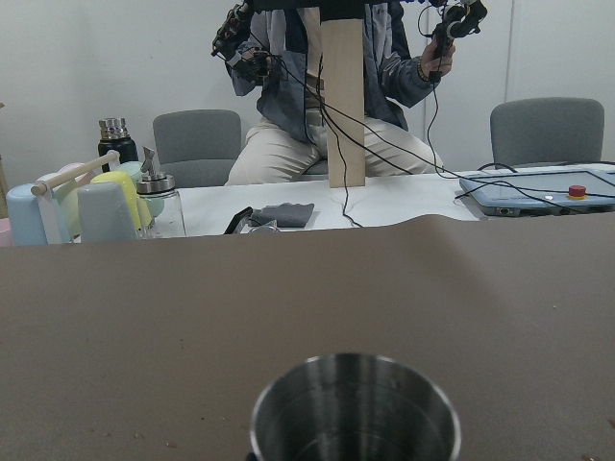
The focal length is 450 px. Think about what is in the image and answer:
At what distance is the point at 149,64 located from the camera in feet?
7.321

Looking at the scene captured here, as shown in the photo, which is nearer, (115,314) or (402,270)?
(115,314)

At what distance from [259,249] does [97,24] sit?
216.4 cm

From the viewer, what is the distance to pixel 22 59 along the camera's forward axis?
7.222ft

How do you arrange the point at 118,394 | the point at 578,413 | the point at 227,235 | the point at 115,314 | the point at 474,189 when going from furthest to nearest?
the point at 474,189 → the point at 227,235 → the point at 115,314 → the point at 118,394 → the point at 578,413

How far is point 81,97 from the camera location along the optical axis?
227.5 cm

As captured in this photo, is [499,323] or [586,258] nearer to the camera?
[499,323]

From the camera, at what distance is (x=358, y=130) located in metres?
1.108

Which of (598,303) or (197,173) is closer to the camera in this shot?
(598,303)

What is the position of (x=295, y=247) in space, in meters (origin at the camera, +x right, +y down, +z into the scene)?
(-0.015, 0.016, 0.515)

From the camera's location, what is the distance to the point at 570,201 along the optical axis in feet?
2.752

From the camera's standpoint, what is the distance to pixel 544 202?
0.843m

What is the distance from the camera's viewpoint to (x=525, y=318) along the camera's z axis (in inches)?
13.66

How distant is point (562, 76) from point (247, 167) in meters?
1.918

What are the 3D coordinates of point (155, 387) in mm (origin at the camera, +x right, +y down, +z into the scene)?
(-102, 103, 297)

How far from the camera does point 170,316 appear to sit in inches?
15.12

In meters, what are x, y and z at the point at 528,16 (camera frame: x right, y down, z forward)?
(1.095, -1.079, 2.217)

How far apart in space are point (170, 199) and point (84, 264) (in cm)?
15.2

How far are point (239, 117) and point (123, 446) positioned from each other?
212.7 centimetres

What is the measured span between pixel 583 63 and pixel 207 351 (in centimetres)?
265.0

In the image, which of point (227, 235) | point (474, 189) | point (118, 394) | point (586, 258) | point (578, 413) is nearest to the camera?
point (578, 413)

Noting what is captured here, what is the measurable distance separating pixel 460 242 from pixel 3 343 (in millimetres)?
443

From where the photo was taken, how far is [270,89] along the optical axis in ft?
4.871
